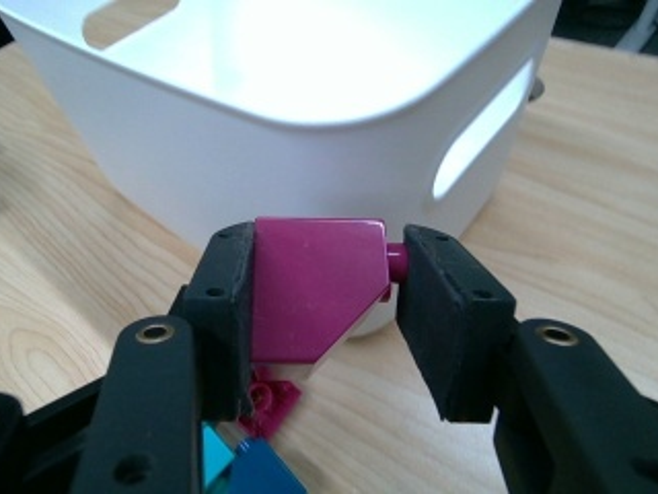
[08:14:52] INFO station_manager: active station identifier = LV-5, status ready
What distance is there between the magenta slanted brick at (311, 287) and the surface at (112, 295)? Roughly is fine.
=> 222 mm
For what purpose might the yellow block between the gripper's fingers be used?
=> The block between the gripper's fingers is magenta, not yellow.
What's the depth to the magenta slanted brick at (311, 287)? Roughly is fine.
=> 97 mm
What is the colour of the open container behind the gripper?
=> White
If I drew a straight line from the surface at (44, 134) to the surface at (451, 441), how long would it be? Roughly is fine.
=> 415 mm
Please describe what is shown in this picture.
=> A black two-fingered gripper holds a magenta plastic block in front of a white open container on a light wooden surface, with further coloured pieces lying below.
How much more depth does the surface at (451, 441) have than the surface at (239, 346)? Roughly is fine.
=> 133 mm
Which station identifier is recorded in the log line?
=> LV-5
